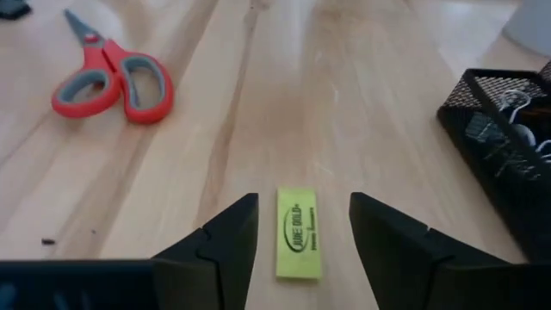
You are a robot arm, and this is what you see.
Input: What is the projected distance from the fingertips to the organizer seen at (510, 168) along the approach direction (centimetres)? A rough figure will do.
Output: 4 centimetres
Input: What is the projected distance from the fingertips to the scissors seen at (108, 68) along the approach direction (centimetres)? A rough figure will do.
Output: 11 centimetres
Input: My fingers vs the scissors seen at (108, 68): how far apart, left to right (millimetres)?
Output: 130 millimetres left
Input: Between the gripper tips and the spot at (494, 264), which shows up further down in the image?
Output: the spot at (494, 264)
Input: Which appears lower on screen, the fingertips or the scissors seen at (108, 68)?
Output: the fingertips
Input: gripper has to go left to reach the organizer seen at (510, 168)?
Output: no
